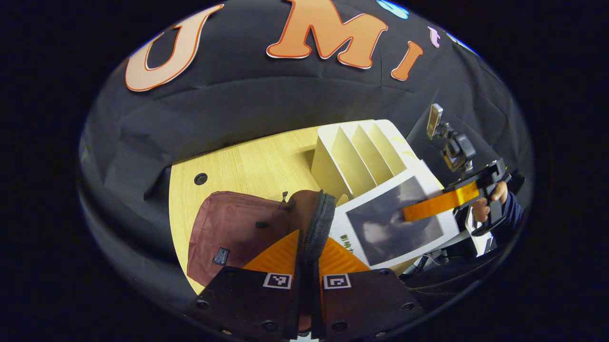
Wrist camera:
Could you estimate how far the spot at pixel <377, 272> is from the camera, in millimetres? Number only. 63
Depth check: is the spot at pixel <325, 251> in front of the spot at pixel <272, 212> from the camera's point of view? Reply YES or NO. YES
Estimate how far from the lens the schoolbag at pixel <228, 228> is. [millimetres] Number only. 298
